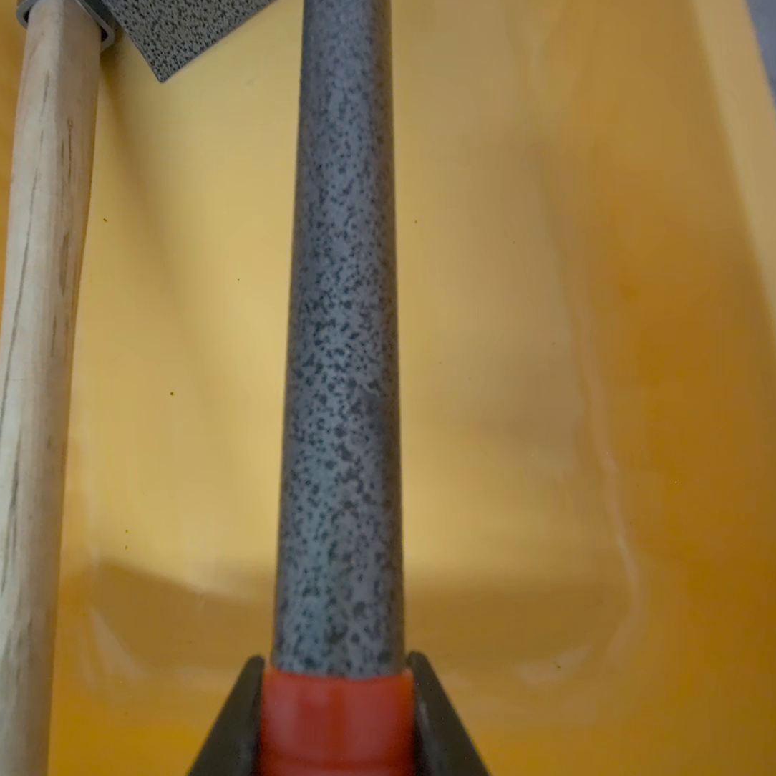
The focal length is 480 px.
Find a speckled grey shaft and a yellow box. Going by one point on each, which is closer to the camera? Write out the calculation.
Speckled grey shaft: pixel (340, 581), depth ≈ 7.1 cm
Yellow box: pixel (655, 626), depth ≈ 13.0 cm
Depths: 7.1 < 13.0
Answer: speckled grey shaft
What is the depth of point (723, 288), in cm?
9.1
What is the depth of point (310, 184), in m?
0.099
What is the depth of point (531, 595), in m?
0.147
